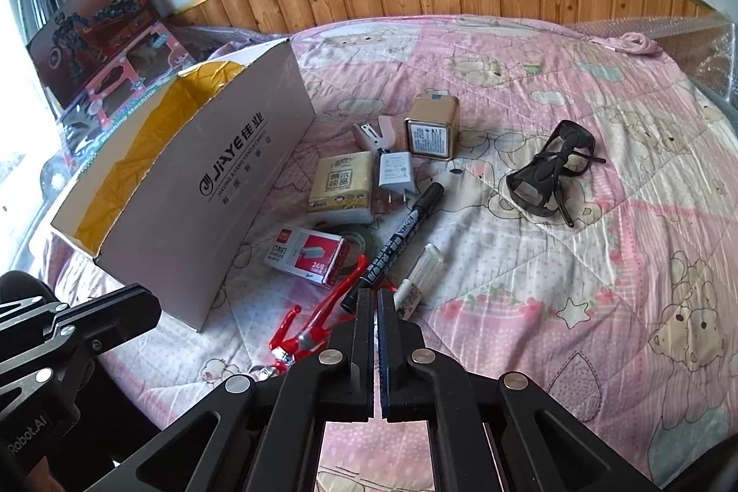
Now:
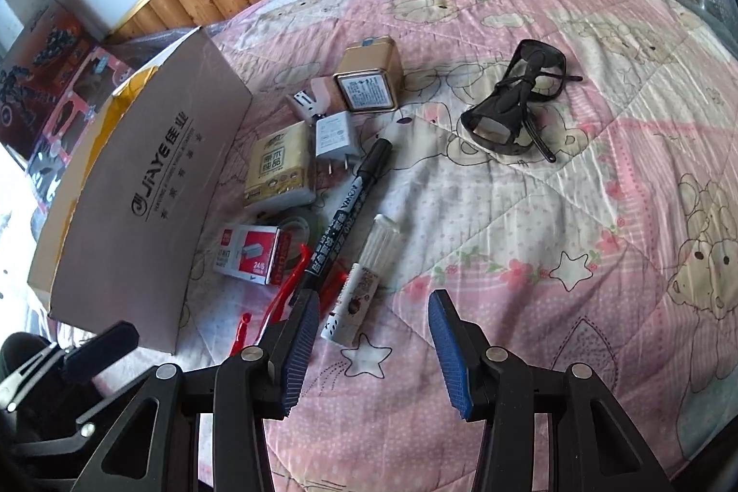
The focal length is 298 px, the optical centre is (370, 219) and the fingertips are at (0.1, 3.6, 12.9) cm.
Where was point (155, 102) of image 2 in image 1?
[239, 97]
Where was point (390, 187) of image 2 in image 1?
[438, 224]
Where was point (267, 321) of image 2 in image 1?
[316, 317]
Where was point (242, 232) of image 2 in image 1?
[303, 234]
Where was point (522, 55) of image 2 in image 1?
[560, 133]
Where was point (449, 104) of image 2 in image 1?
[495, 165]
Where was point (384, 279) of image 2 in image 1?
[425, 297]
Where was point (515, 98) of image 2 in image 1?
[550, 170]
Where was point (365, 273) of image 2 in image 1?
[413, 288]
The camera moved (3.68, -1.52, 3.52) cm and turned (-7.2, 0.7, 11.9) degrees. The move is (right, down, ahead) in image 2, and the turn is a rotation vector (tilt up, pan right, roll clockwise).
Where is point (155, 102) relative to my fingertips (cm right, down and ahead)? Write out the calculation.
Match in image 1: (239, 97)
Lens distortion: too large to triangulate
Estimated depth ≈ 19.8 cm
Right of the camera ≈ -19.1 cm
Down from the camera ≈ -10.4 cm
Offset = (right, down, depth) - fingertips = (-19.1, -10.4, 19.8) - (0.1, 3.6, 12.9) = (-19.2, -14.0, 6.9) cm
Is that point where the fingertips would close? no
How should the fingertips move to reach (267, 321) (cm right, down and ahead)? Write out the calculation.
Match in image 1: (316, 317)
Lens distortion: too large to triangulate
Estimated depth ≈ 16.8 cm
Right of the camera ≈ -6.3 cm
Down from the camera ≈ 6.2 cm
Offset = (right, down, depth) - fingertips = (-6.3, 6.2, 16.8) - (0.1, 3.6, 12.9) = (-6.4, 2.6, 3.9) cm
Is that point where the fingertips would close? no
